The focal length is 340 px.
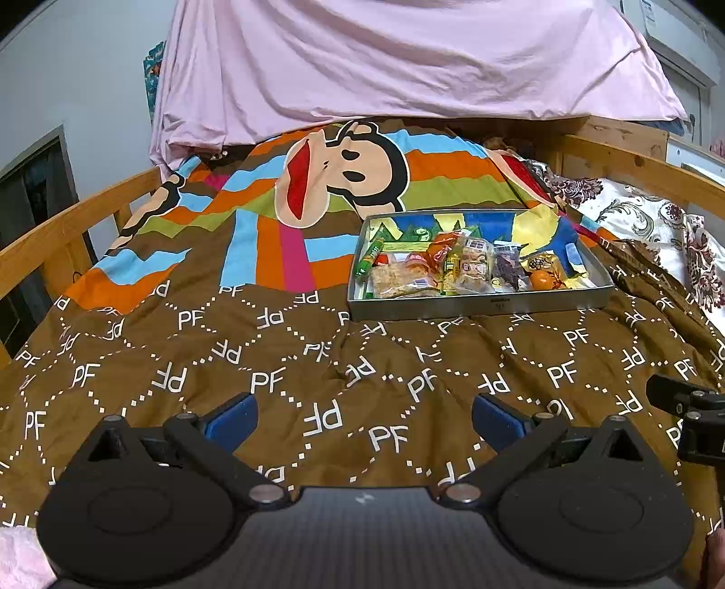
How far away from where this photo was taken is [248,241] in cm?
49.9

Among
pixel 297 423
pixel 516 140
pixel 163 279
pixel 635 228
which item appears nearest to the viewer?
pixel 297 423

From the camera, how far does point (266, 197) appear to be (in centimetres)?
56.3

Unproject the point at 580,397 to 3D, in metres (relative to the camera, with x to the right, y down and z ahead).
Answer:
(0.204, 0.078, 0.268)

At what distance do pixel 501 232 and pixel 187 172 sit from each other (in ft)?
2.542

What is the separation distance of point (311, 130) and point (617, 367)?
0.798 metres

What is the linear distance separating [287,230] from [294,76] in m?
0.558

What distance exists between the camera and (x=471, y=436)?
22.9 centimetres

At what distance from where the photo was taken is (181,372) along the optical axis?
0.898 feet

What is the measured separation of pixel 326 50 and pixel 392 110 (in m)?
0.279

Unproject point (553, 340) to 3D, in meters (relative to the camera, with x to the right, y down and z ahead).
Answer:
(0.210, 0.028, 0.336)

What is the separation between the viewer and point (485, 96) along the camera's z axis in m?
0.684

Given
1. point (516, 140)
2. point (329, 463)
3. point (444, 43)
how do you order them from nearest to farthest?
point (329, 463)
point (444, 43)
point (516, 140)

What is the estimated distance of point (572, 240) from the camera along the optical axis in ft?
1.526

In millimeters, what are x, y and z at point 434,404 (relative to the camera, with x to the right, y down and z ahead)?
(57, 75, 272)

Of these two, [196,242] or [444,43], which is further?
[444,43]

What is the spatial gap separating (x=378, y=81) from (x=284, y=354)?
0.759 metres

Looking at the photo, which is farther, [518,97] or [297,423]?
[518,97]

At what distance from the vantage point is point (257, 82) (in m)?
0.767

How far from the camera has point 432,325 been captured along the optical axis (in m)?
0.391

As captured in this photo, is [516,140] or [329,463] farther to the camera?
[516,140]

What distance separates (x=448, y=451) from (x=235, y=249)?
404 mm

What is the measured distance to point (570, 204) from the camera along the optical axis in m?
0.605
